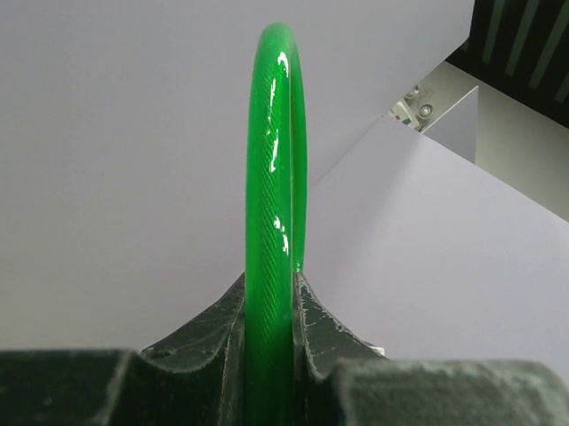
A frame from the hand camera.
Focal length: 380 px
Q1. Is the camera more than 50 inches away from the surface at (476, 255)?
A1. no

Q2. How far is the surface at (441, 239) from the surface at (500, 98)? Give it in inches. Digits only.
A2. 123.9

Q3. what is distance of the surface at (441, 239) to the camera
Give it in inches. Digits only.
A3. 29.3

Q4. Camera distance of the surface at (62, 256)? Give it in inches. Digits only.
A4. 22.3

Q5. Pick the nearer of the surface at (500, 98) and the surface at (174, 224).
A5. surface at (174, 224)

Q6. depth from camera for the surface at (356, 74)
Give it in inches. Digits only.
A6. 31.4

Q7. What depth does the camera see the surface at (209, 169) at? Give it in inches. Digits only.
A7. 26.1

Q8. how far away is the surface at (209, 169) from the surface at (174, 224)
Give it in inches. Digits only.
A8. 4.7

